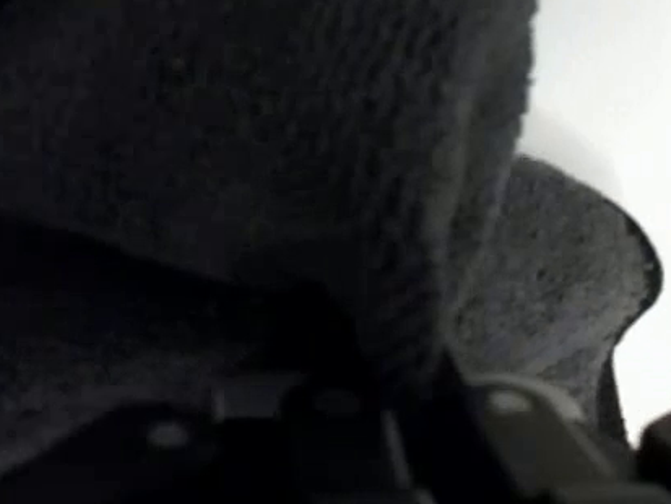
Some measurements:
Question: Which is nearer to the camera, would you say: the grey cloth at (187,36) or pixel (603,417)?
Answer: the grey cloth at (187,36)

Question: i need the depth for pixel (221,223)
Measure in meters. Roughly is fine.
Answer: 0.14 m

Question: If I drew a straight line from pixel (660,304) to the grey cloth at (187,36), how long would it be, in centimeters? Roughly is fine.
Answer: 14 cm

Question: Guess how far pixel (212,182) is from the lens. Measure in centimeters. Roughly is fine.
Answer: 14 cm

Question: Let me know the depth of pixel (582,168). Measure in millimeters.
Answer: 239 mm

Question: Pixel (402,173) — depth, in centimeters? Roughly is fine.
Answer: 13 cm

